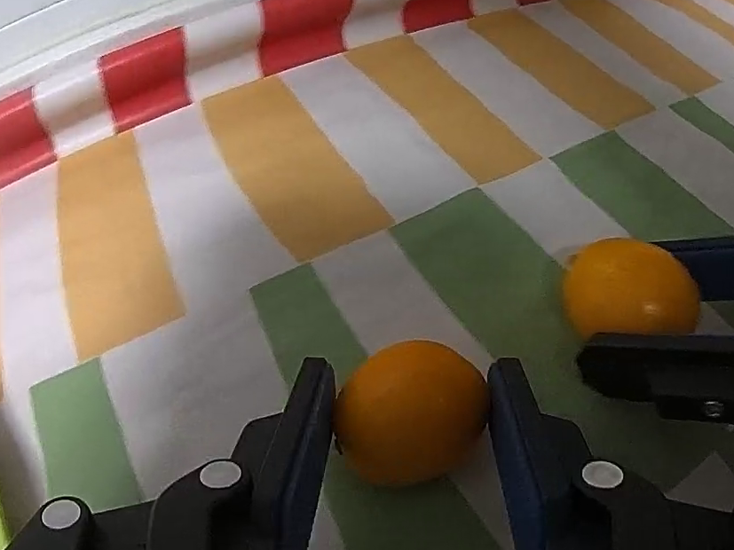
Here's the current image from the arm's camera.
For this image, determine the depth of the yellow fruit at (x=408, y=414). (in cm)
Close to 10.5cm.
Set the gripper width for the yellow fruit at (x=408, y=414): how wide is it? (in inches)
About 1.2in.
